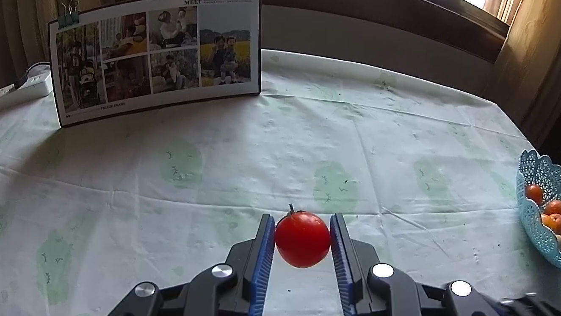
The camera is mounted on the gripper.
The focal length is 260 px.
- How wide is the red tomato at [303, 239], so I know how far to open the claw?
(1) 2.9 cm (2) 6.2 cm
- 1
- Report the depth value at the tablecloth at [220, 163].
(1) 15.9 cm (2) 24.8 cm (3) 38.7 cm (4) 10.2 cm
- 2
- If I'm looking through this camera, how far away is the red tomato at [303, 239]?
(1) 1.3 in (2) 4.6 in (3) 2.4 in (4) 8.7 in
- 2
